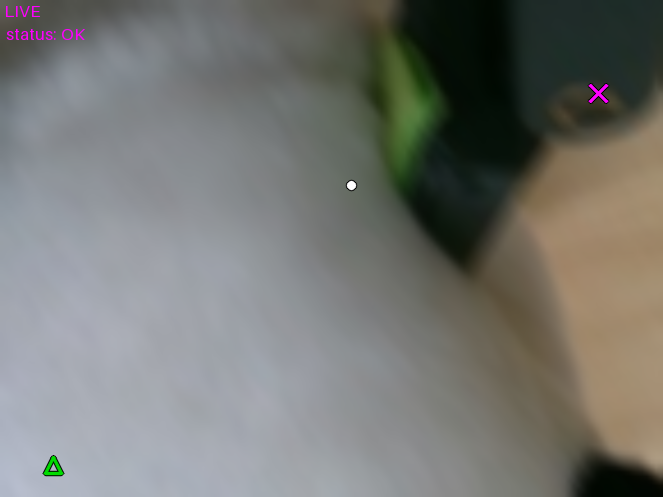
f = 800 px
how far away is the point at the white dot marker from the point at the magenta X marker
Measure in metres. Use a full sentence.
From the point at the magenta X marker to the point at the white dot marker it is 0.026 m.
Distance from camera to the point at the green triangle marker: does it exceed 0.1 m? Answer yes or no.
No
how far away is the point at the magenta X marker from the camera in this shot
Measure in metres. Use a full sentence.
The point at the magenta X marker has a depth from the camera of 0.071 m.
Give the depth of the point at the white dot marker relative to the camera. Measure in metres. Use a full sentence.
The depth of the point at the white dot marker is 0.084 m.
